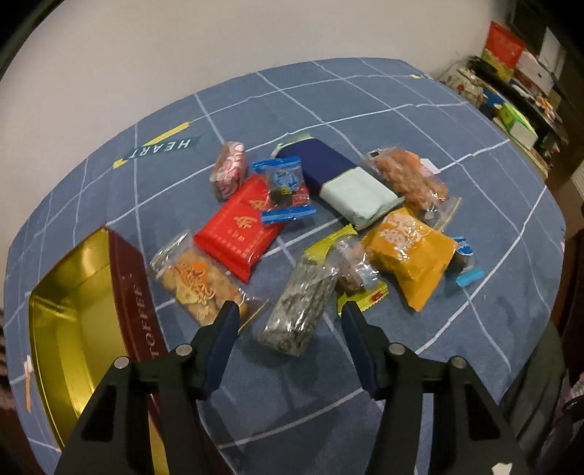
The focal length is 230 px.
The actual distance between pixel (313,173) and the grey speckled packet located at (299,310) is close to 0.12 m.
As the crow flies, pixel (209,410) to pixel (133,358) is 0.07 m.
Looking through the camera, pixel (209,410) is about 0.13 m away.
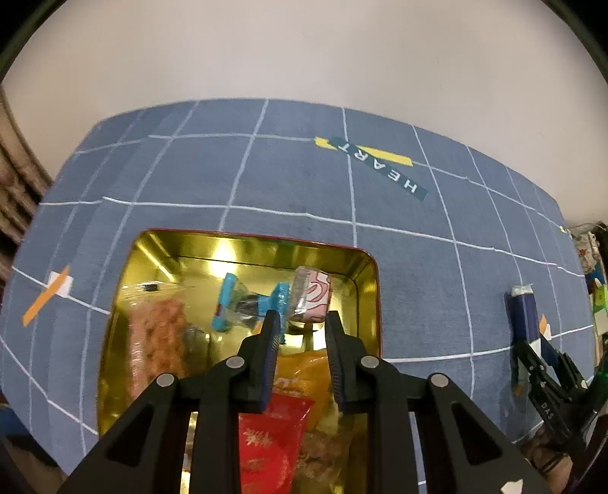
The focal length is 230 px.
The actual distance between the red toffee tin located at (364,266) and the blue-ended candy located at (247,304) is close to 0.08 m.
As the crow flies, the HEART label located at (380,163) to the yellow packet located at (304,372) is 0.26 m.
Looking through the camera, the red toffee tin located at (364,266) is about 0.16 m away.
